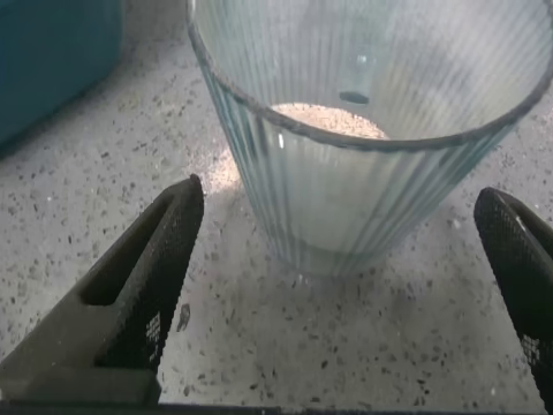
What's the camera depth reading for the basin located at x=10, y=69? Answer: about 15.6 centimetres
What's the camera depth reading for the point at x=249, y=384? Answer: about 14.6 centimetres
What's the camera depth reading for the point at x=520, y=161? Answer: about 19.0 centimetres
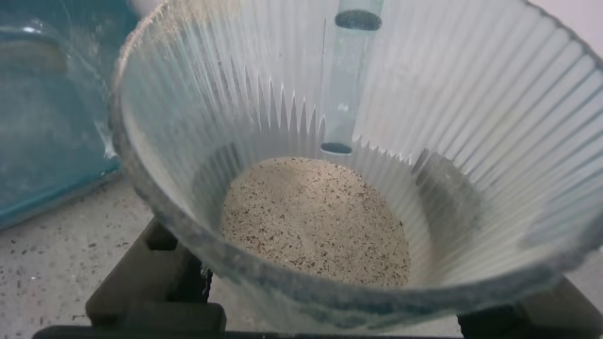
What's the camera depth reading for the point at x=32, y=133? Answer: about 21.3 centimetres
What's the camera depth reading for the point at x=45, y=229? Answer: about 19.3 centimetres
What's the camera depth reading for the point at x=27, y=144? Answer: about 20.9 centimetres
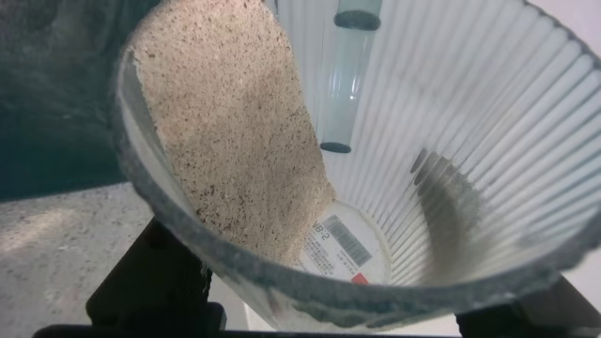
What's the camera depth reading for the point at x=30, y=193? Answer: about 16.2 centimetres
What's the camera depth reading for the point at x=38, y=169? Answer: about 16.3 centimetres
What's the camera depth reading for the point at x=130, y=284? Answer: about 6.8 centimetres
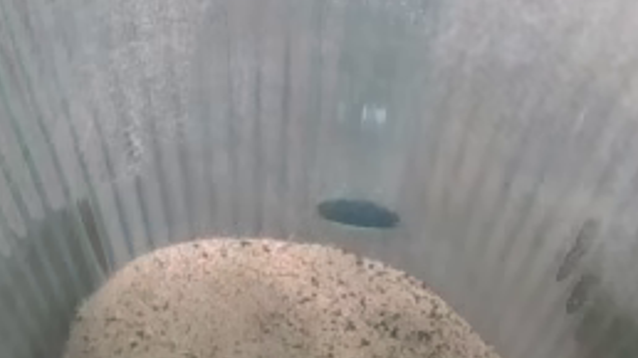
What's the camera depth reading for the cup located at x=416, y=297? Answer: about 16.1 centimetres
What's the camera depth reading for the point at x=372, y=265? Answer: about 16.5 centimetres
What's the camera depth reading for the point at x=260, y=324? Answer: about 15.3 centimetres
